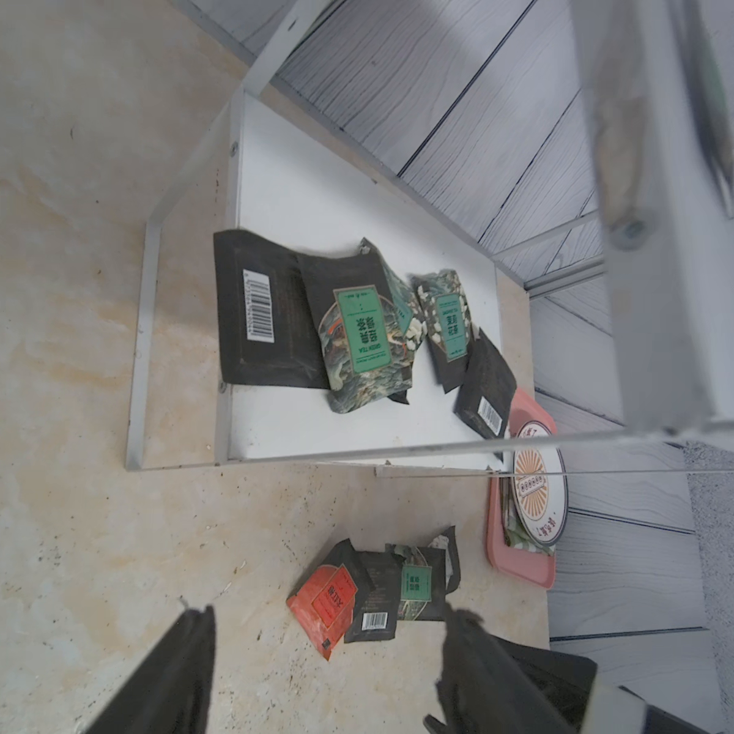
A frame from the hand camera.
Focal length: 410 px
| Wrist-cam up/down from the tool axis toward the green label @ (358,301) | up |
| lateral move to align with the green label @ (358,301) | 0.028 m right |
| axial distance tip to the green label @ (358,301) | 0.189 m |
